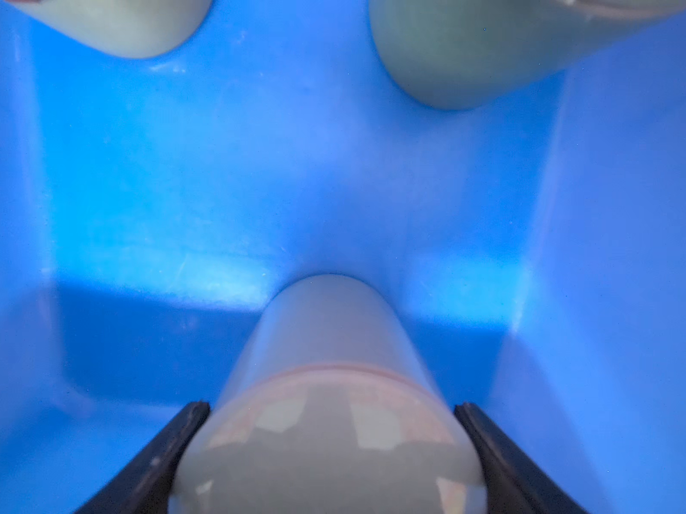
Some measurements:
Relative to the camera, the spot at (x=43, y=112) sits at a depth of 12.7 cm.
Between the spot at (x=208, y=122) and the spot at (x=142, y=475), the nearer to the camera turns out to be the spot at (x=142, y=475).
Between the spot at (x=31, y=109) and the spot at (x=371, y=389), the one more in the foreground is the spot at (x=371, y=389).
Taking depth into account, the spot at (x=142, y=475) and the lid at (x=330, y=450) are 4.2 cm apart.
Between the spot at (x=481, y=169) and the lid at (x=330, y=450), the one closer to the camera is the lid at (x=330, y=450).
